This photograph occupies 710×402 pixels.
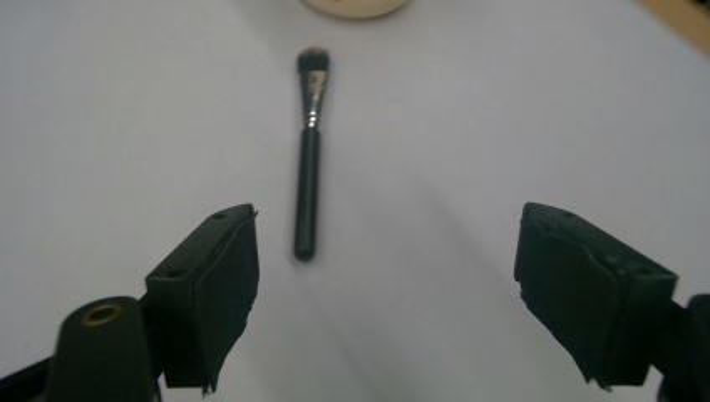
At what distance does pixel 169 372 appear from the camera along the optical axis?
68mm

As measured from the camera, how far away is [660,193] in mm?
224

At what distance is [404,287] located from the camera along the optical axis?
18.5cm

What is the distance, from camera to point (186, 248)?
0.074 m

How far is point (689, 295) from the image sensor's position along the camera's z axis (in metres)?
0.199

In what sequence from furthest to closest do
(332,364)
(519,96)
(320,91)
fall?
(519,96), (320,91), (332,364)

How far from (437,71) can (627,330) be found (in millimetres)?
211

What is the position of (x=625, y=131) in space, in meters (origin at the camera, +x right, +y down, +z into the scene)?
(0.181, -0.046, 0.242)

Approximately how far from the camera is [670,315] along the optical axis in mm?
64

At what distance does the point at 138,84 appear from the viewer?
21.5cm

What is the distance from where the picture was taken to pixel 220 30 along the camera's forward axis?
0.238 m

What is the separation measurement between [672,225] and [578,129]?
78 mm

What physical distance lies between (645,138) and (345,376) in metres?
0.245

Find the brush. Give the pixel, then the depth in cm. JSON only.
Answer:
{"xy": [308, 158], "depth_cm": 19.8}

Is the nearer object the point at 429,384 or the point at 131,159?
the point at 429,384

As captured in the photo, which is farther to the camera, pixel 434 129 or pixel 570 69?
pixel 570 69

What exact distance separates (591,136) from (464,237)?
0.120 meters

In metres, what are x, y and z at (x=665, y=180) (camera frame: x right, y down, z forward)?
(0.198, -0.013, 0.229)
